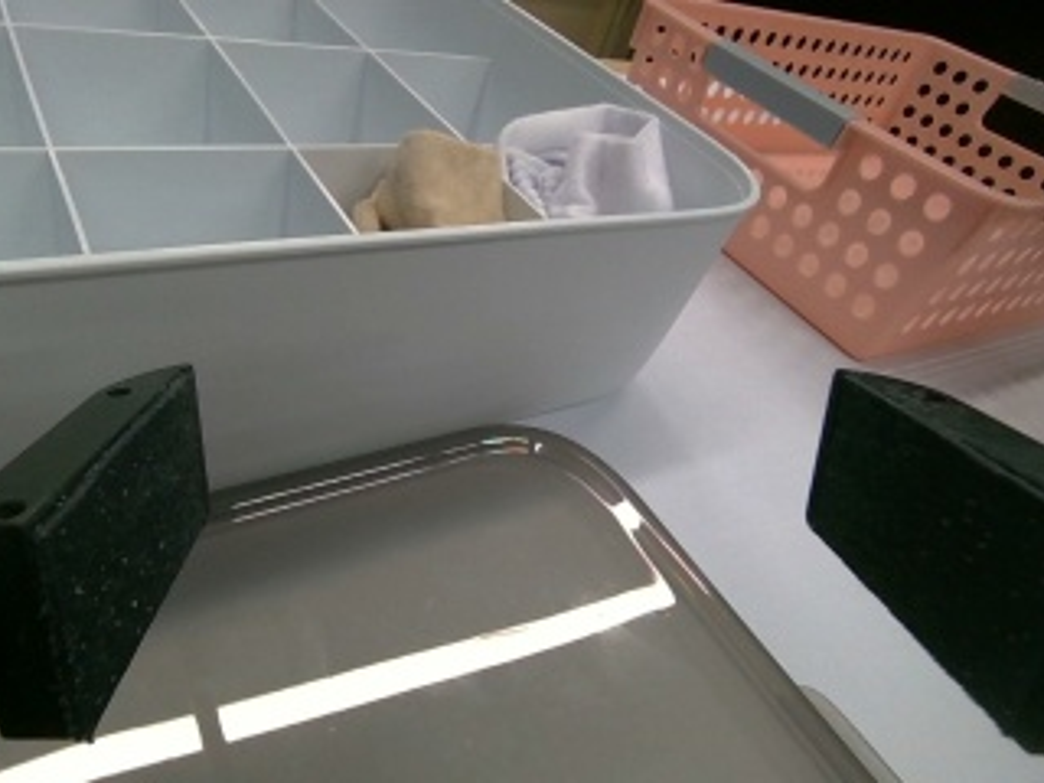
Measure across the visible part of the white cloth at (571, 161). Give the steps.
Actual span: about 5.3 cm
Endpoints: (508, 166), (664, 156)
Span in the image = sqrt((664 - 508)^2 + (166 - 156)^2) = 156 px
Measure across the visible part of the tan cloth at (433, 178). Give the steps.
Actual span: about 3.6 cm
Endpoints: (381, 182), (501, 174)
Span in the image = sqrt((501 - 381)^2 + (182 - 174)^2) = 120 px
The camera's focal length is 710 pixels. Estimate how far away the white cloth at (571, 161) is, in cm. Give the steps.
Depth = focal length * actual span / span in the image = 710 * 5.3 / 156 = 24.1 cm
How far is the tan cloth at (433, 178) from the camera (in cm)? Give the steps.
Depth = focal length * actual span / span in the image = 710 * 3.6 / 120 = 21.3 cm
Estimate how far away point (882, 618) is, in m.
0.20
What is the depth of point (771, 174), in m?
0.32
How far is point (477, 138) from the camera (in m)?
0.32
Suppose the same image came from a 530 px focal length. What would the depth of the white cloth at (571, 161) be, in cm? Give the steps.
Depth = focal length * actual span / span in the image = 530 * 5.3 / 156 = 18.0 cm
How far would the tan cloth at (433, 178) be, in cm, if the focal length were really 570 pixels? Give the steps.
Depth = focal length * actual span / span in the image = 570 * 3.6 / 120 = 17.1 cm
